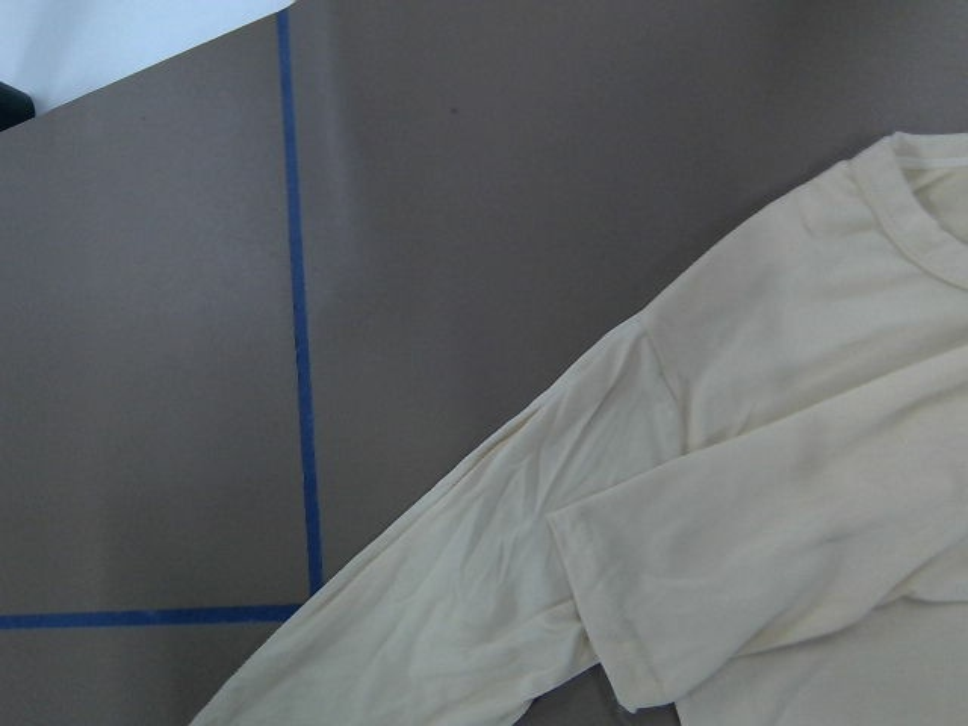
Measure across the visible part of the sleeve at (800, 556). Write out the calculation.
True span ≈ 9.3 cm
Edges: (753, 430), (829, 632)
Apparent span = √((829 − 753)² + (632 − 430)²) = 216 px
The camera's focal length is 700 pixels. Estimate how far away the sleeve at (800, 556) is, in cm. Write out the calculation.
Distance from the camera = focal length × true span ÷ apparent span = 700 × 9.3 ÷ 216 = 30.1 cm
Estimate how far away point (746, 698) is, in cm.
31.9
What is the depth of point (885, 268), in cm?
31.9
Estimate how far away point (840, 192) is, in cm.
32.8
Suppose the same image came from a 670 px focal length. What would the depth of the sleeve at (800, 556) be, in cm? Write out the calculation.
Distance from the camera = focal length × true span ÷ apparent span = 670 × 9.3 ÷ 216 = 28.8 cm
